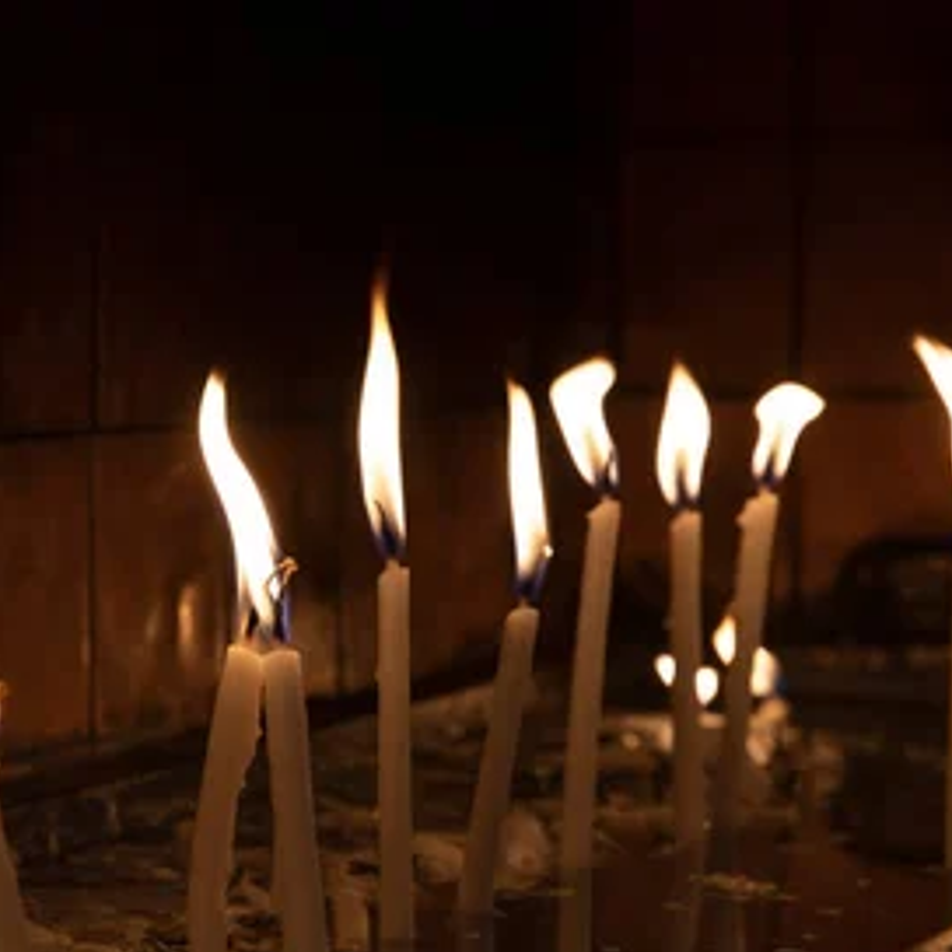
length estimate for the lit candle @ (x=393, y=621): 173 mm
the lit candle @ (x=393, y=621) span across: 8 mm
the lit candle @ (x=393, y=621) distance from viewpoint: 1302 mm
